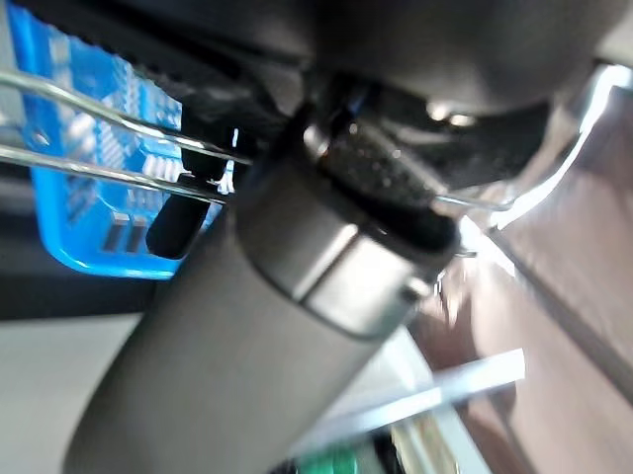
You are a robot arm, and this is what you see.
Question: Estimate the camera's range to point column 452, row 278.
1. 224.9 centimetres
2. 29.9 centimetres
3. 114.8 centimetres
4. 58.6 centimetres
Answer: 3

